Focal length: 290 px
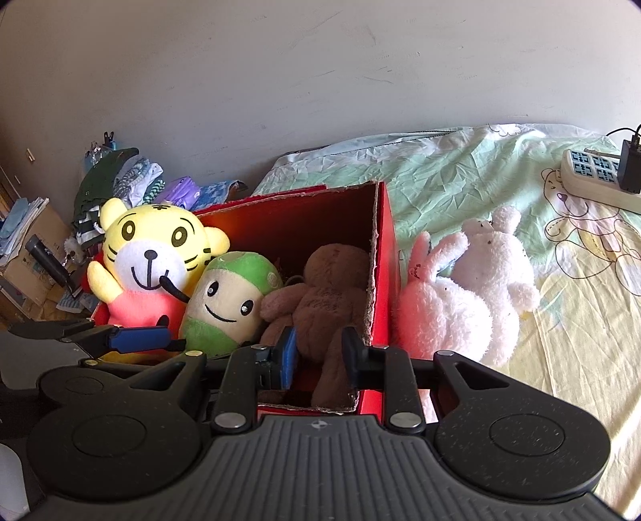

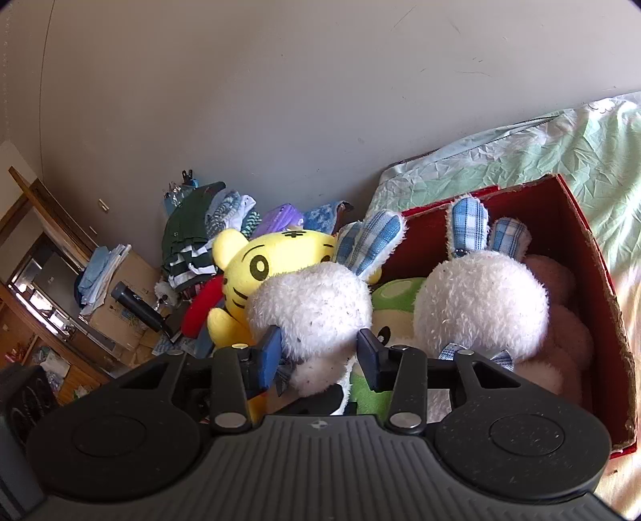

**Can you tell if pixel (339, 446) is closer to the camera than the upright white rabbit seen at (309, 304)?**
yep

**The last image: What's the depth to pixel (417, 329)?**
0.156 m from the camera.

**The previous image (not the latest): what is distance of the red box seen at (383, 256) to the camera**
Estimated at 0.203 m.

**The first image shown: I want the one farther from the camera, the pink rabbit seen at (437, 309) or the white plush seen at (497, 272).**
Probably the white plush.

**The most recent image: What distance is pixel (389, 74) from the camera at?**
0.490 m from the camera.

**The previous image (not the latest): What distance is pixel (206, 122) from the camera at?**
0.679 m.

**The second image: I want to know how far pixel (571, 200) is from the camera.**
Estimated at 0.144 m.

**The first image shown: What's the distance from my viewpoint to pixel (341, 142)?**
0.594 m from the camera.

